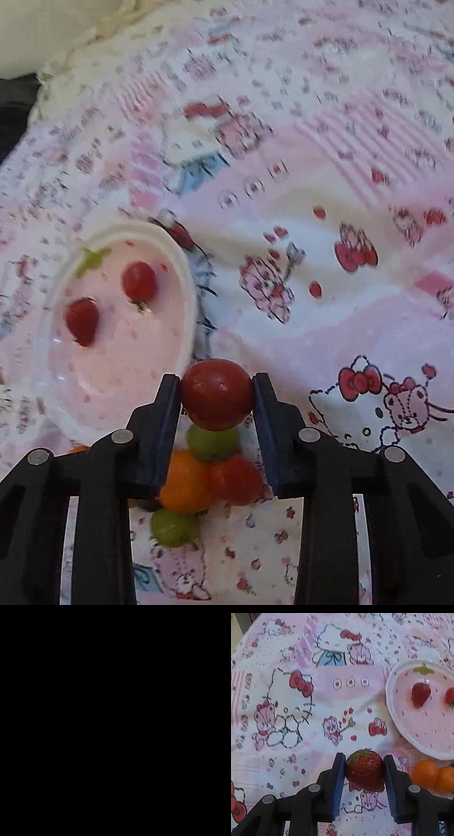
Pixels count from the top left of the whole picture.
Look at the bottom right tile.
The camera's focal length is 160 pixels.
point-to-point distance the strawberry at pixel 365,771–the cloth at pixel 286,658: 23.0cm
the strawberry at pixel 365,771 camera range: 10.7cm
point 244,745 ↔ point 250,770 distance: 4.4cm
nearest pick (point 385,652, point 271,687): point 271,687
the cloth at pixel 286,658 camera depth: 24.2cm
point 387,704 distance to camera: 22.1cm
point 244,745 depth: 19.8cm
